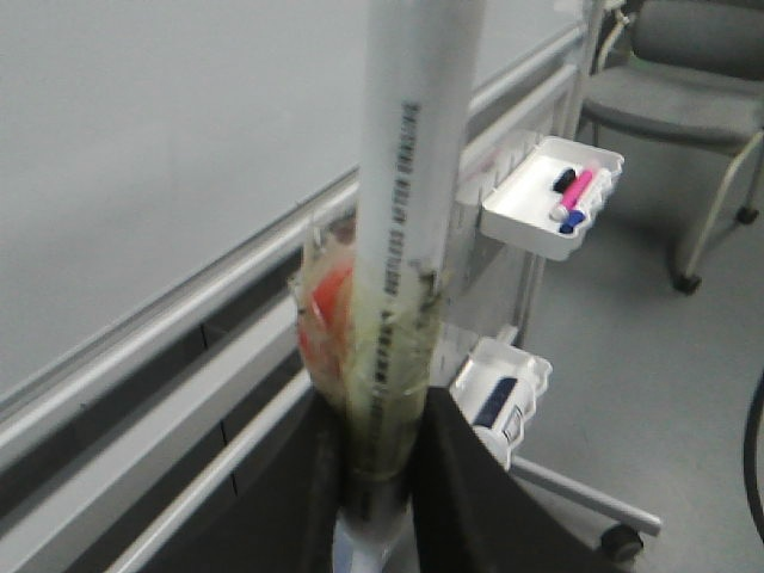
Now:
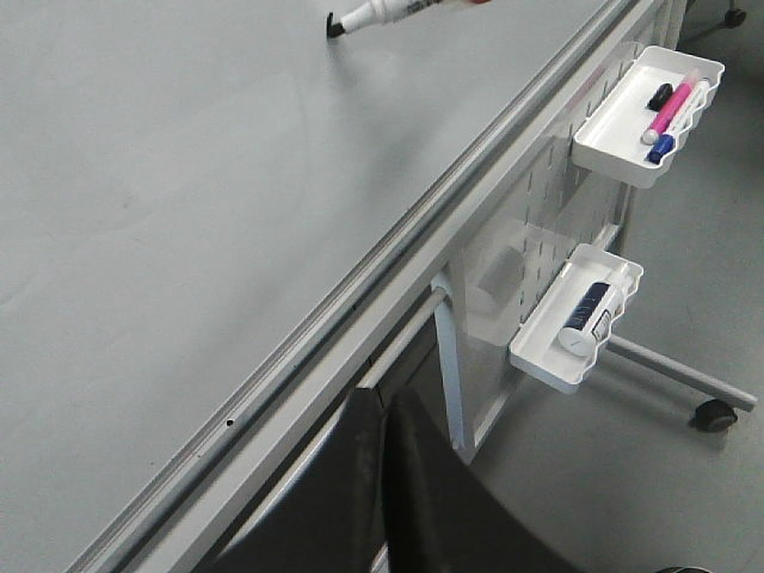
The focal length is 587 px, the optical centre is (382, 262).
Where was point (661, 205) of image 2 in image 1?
[550, 324]
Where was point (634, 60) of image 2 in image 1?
[535, 146]
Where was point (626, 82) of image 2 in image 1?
[529, 165]
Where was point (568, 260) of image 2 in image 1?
[471, 356]
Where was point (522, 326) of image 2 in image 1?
hidden
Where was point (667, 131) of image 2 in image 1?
[576, 207]
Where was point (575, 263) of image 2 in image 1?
[478, 360]
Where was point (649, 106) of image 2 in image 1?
[555, 188]
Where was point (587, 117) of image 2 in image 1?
[495, 188]
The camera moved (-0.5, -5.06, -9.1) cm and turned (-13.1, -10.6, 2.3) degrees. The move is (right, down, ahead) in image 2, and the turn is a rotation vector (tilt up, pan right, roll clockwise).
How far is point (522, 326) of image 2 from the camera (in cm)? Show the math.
Match in image 1: hidden, so can't triangulate
Estimated depth ≈ 67.2 cm
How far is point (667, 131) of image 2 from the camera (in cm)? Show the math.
Match in image 1: (576, 207)
Lens distortion: small
Without the rotation = (576, 207) rotated by (13.1, 10.6, -2.3) degrees = (715, 43)
Parallax in y = 43 − 131 = -88 px
Pixels from centre = 43 − 262 = -219 px
Depth = (focal length × move down − pixels from centre × move ahead) / parallax = (587 × (-5.06) − (-219) × (-9.1)) / (-88) = (-2970.22 − 1992.9) / (-88) = -4963.12 / (-88) = 56.4 cm
